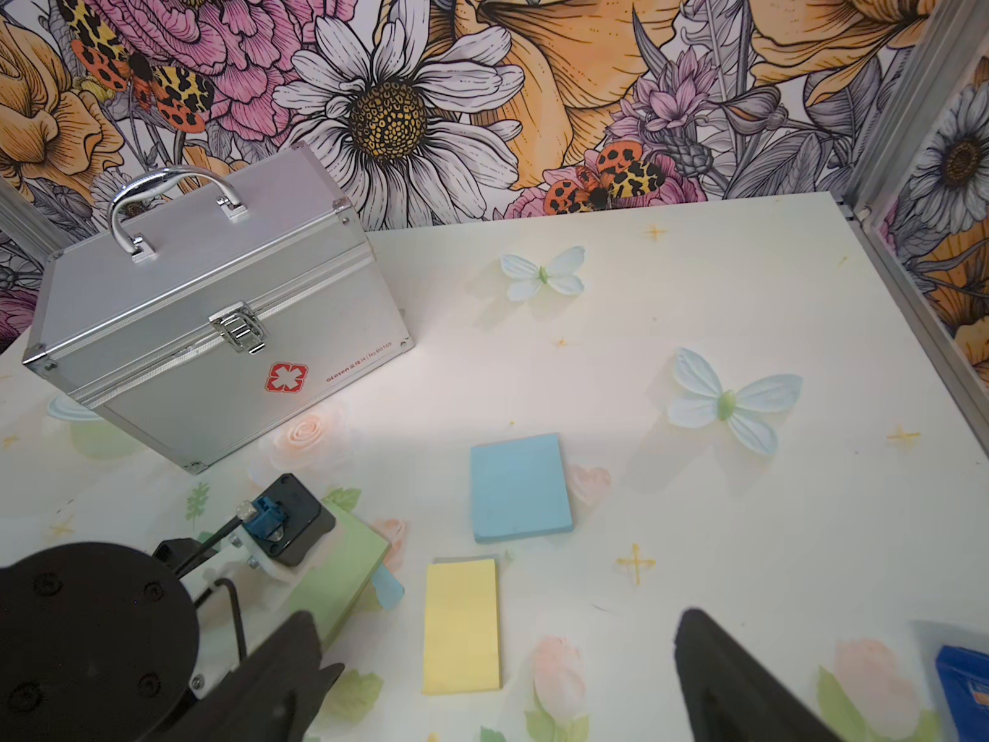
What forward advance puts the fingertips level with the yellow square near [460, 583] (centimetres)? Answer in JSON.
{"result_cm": 15.5}
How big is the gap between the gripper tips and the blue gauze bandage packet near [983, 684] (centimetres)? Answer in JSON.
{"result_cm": 31.9}
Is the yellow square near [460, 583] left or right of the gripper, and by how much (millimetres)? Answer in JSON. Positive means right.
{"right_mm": -29}
